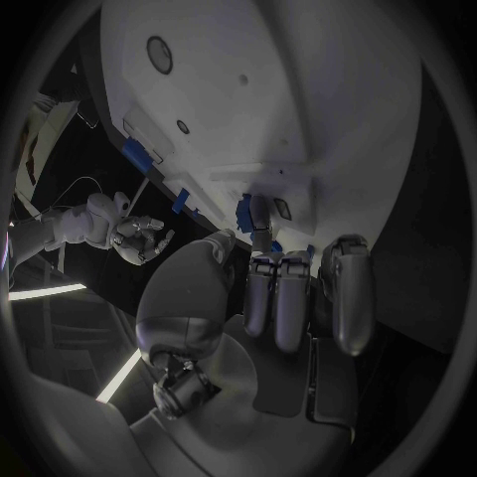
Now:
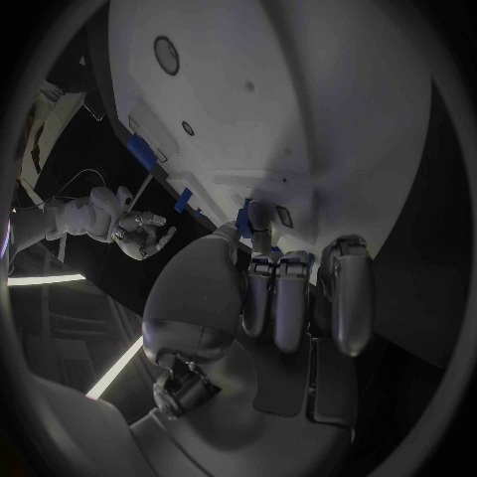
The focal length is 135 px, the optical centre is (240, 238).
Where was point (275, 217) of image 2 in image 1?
[274, 210]
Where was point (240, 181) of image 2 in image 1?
[237, 176]
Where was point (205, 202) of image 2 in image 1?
[202, 201]
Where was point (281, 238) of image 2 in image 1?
[280, 231]
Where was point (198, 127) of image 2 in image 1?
[192, 125]
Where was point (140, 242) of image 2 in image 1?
[139, 247]
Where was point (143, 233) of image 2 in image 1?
[141, 237]
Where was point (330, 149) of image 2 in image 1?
[325, 137]
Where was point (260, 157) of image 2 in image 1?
[256, 150]
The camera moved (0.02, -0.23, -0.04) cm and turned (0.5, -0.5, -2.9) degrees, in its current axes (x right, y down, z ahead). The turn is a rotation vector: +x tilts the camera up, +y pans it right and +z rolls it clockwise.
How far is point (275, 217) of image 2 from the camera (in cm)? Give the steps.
Match in image 1: (274, 210)
Lens distortion: small
Without the rotation = (274, 210) rotated by (-0.5, 0.5, 2.9) degrees = (277, 213)
Parallax in y = 213 − 217 = -4 px, too small to triangulate
Estimated depth ≈ 11.8 cm
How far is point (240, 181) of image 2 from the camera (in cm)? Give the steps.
Match in image 1: (237, 176)
Lens distortion: too large to triangulate
Estimated depth ≈ 11.8 cm
